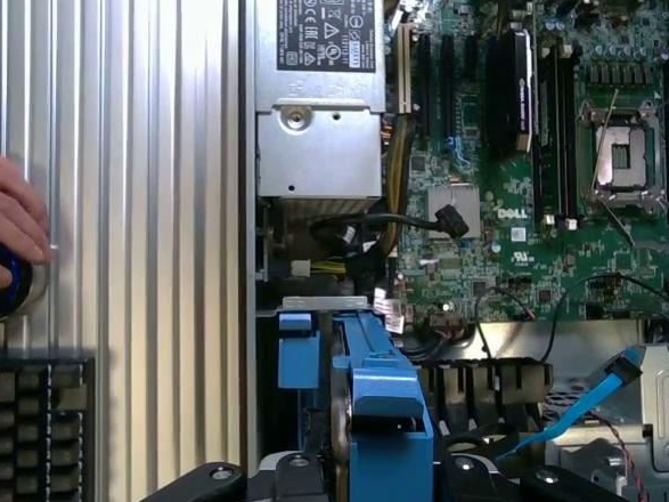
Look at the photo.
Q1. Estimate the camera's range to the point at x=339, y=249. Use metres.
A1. 0.370

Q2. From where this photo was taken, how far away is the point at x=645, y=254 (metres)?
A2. 0.399

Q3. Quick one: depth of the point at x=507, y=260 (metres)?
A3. 0.387

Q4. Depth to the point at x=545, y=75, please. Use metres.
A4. 0.379

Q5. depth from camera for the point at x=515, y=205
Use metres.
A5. 0.390

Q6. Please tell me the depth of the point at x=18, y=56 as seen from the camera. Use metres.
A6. 0.384

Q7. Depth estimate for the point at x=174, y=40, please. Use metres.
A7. 0.395

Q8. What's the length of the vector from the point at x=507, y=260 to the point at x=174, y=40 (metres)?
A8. 0.350

